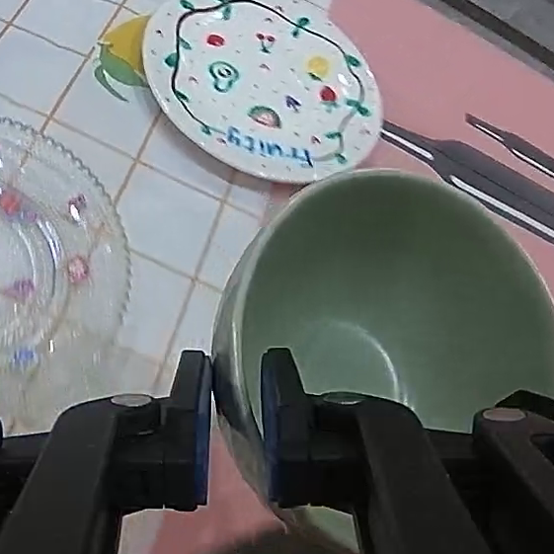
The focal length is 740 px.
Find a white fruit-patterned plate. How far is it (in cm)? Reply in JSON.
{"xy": [250, 73], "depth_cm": 42.0}
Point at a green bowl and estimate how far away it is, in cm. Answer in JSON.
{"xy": [392, 287], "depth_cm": 19.8}
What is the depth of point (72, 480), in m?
0.08
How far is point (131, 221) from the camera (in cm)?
34.7
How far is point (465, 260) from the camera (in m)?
0.19
